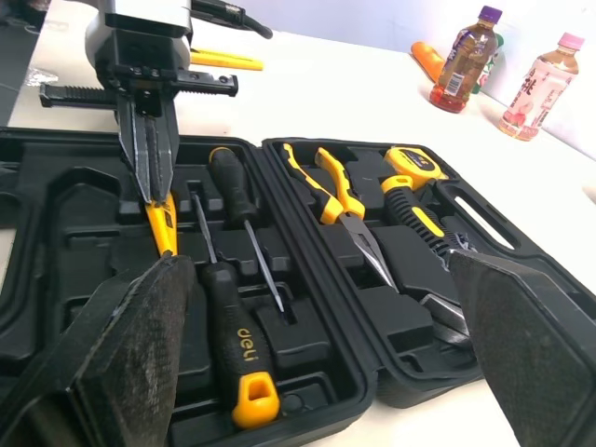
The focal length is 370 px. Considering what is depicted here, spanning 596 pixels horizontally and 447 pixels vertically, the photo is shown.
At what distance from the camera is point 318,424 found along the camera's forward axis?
0.141 metres

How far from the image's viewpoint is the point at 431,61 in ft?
2.431

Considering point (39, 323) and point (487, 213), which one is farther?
point (487, 213)

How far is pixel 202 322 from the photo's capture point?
173mm

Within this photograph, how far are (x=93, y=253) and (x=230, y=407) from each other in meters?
0.113

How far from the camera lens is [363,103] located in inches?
20.25

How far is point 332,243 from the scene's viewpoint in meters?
0.231

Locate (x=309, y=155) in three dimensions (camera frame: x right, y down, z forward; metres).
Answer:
(0.009, -0.062, 0.320)

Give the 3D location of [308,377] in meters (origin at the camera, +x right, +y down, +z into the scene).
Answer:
(0.005, 0.071, 0.171)

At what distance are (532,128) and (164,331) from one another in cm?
64.8

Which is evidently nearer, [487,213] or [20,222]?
[20,222]

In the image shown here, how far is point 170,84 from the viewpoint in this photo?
0.725 ft

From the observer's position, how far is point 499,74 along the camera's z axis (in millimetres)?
701

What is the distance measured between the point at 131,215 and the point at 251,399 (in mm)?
132

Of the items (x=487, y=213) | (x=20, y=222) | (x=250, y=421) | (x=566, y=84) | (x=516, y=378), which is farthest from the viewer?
(x=566, y=84)

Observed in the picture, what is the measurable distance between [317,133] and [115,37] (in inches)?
9.29

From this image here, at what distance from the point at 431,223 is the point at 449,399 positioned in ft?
0.394

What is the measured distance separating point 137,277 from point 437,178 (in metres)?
0.300

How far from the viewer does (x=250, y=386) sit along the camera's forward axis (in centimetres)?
14.8

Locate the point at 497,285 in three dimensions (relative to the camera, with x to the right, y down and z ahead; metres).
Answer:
(0.041, 0.012, 0.075)

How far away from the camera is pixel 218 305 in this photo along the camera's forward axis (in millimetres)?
178

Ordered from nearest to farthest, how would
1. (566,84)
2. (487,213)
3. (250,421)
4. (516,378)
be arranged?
(516,378)
(250,421)
(487,213)
(566,84)

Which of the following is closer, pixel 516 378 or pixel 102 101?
pixel 516 378
